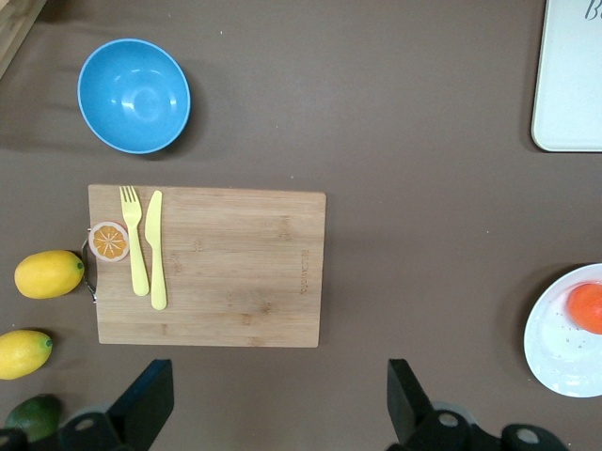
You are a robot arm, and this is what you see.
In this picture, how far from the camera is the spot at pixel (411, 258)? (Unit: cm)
55 cm.
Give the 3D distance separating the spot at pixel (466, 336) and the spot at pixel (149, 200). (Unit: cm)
53 cm.
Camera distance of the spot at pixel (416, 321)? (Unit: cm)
57 cm.
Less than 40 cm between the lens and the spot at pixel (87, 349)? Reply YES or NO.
NO.
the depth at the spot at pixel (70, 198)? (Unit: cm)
51 cm.
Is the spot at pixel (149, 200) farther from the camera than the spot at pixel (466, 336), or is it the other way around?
The spot at pixel (466, 336).
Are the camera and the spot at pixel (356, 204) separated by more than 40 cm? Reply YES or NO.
YES.
